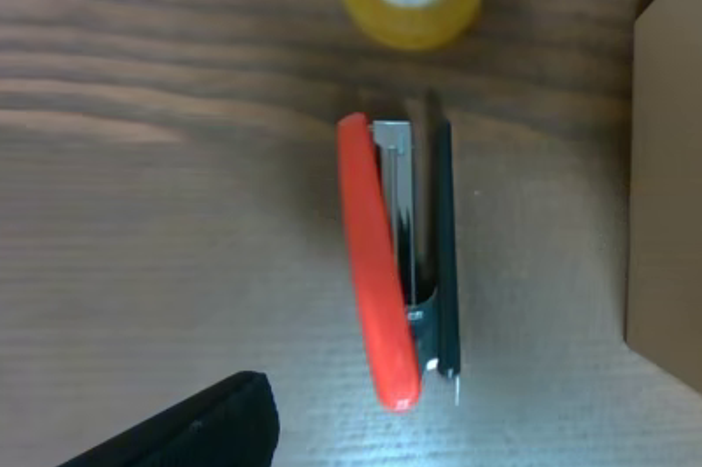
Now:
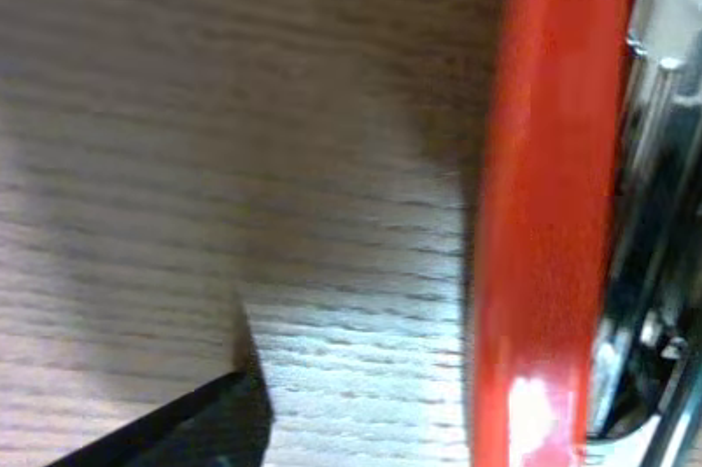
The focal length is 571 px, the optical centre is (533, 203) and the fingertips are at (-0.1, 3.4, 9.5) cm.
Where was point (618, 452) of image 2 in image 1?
[424, 307]
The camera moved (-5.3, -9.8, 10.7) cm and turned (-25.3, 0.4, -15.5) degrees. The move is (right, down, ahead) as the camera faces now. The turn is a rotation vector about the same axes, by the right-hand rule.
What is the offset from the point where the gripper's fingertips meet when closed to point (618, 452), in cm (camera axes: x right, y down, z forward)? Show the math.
Match in image 1: (424, 307)
Lens distortion: small
Corrected for the turn = (424, 307) rotated by (25.3, -0.4, 15.5) degrees = (427, 18)
Disparity in y = 18 - 452 = -434 px
Pixels from centre = 18 - 203 = -185 px
Depth = (focal length * move down - pixels from centre * move ahead) / disparity = (571 * (-9.8) - (-185) * 10.7) / (-434) = (-5595.8 - (-1979.5)) / (-434) = -3616.3 / (-434) = 8.3 cm
Right of the camera = (x - centre x) * depth / focal length = (618 - 533) * 8.3 / 571 = 1.2 cm
Down from the camera = (y - centre y) * depth / focal length = (452 - 203) * 8.3 / 571 = 3.6 cm
From the fingertips = (right, down, depth) - fingertips = (1.2, 3.6, 8.3) - (-0.1, 3.4, 9.5) = (1.3, 0.2, -1.2) cm
Between the fingers? yes
